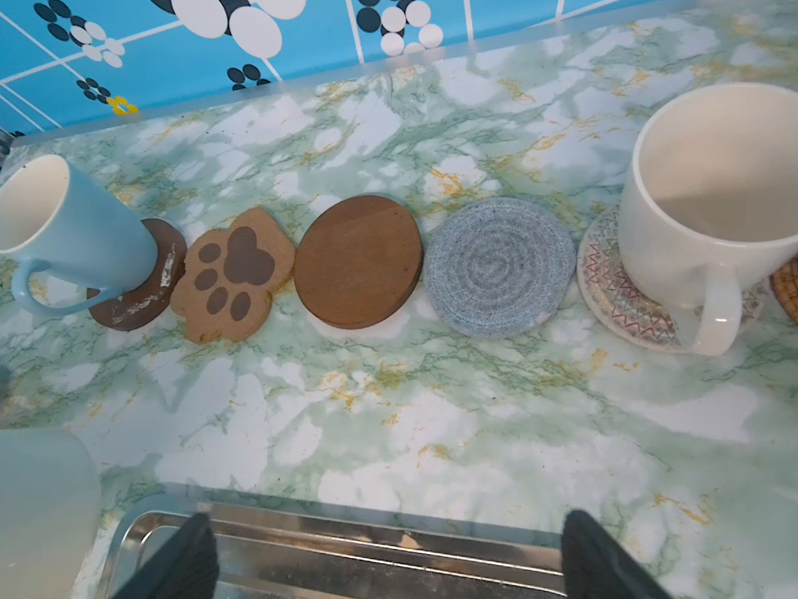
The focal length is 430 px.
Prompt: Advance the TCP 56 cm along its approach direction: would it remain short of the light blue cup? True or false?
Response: false

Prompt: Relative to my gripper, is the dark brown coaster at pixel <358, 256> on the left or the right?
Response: left

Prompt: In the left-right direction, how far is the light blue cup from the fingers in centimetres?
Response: left: 24.3 cm

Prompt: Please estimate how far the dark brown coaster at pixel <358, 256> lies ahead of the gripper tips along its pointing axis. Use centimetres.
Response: 26.7 cm

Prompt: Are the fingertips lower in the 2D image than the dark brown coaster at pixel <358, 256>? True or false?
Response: true

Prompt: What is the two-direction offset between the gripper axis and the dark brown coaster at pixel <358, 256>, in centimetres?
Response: left: 1.6 cm, down: 4.8 cm

